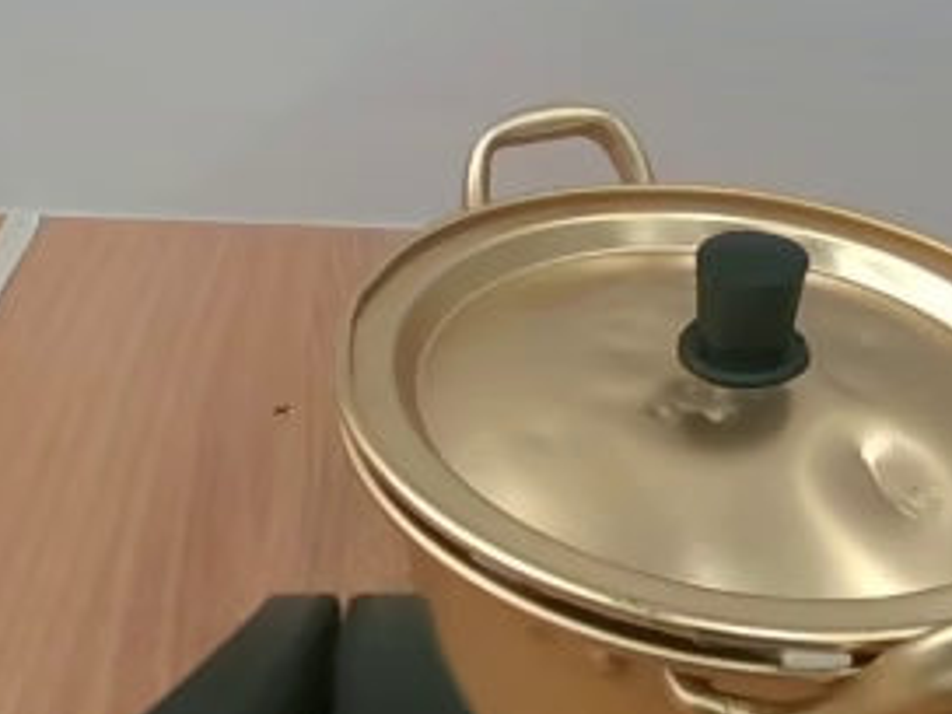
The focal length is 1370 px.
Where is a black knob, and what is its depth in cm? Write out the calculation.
Location: (743, 306)
Opposite edges: (742, 229), (742, 390)
Size in pixels = 390 - 229 = 161 px
Actual size ≈ 3.3 cm
Distance from the camera = focal length × actual size / size in pixels = 1370 × 3.3 / 161 = 28.1 cm
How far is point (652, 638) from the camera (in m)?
0.22
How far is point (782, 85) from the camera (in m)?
0.47
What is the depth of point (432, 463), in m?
0.26
